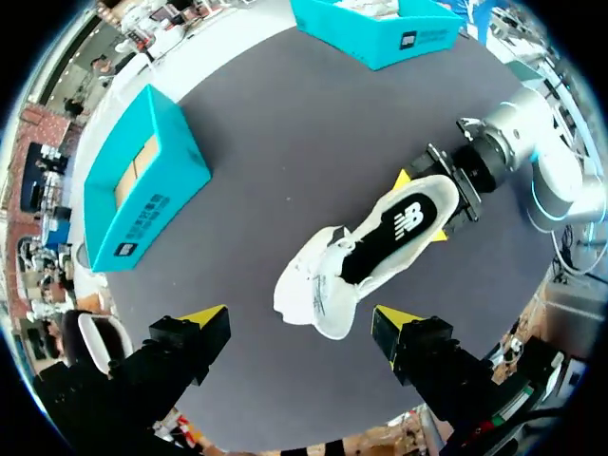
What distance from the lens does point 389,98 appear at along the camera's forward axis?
30.2cm

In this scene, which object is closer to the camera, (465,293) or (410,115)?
(465,293)

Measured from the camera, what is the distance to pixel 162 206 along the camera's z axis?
1.051 feet

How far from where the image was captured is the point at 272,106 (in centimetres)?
34.5

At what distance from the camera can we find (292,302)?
25.4cm

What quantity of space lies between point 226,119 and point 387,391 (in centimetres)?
65.0

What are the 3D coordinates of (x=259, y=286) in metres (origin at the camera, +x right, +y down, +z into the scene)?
(-0.072, 0.091, 0.329)

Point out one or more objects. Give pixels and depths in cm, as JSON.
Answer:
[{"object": "black insole", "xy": [391, 231], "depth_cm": 26.4}]

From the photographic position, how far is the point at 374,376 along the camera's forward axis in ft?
0.919

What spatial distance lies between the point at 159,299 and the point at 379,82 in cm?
69.6

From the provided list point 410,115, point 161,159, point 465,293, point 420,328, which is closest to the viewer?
point 420,328

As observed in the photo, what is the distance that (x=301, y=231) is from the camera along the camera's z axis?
321 mm

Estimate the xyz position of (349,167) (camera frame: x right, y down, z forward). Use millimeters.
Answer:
(77, -107, 312)

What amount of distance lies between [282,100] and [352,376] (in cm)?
54.8

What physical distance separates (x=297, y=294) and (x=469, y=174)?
0.298 m

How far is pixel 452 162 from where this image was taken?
0.226 meters

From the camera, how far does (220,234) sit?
1.142ft

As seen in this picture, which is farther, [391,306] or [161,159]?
[391,306]
